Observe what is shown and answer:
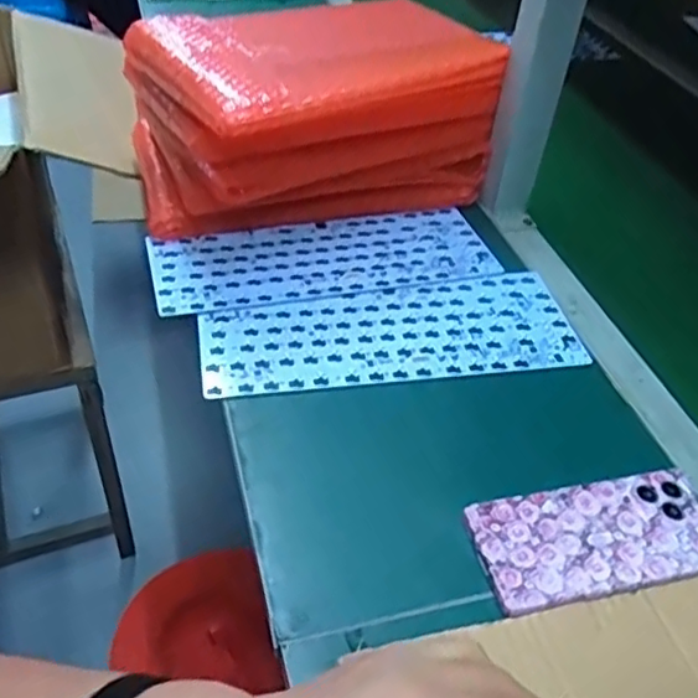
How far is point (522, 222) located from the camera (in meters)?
0.743

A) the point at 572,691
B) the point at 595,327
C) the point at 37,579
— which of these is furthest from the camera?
the point at 37,579

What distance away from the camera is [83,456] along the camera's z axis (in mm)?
1442

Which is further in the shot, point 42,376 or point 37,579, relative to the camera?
point 37,579

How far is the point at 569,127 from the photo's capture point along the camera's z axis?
0.777 meters

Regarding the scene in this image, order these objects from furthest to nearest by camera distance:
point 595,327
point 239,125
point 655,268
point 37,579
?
point 37,579 → point 655,268 → point 595,327 → point 239,125

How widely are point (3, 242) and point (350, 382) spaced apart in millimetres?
493

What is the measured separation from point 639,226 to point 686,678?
0.539m

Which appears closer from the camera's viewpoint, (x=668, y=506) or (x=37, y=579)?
(x=668, y=506)

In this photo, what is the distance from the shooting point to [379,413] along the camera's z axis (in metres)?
0.553

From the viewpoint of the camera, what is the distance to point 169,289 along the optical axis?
0.624 metres

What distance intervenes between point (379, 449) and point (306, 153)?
26.2 centimetres

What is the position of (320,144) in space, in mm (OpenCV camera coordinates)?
(-24, -173, 621)

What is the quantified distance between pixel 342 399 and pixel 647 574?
0.237 m

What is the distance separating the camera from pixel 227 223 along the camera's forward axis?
2.216ft

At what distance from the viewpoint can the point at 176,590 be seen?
104.2 cm

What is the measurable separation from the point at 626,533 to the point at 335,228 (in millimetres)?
386

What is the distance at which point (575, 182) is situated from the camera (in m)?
0.810

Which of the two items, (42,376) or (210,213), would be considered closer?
(210,213)

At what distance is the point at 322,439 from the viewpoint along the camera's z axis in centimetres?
52.7

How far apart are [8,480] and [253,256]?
0.952 meters

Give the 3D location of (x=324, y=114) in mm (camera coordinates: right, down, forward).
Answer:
(-20, -190, 594)

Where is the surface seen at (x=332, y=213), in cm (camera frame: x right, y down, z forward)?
(-1.6, -13.2, 71.4)
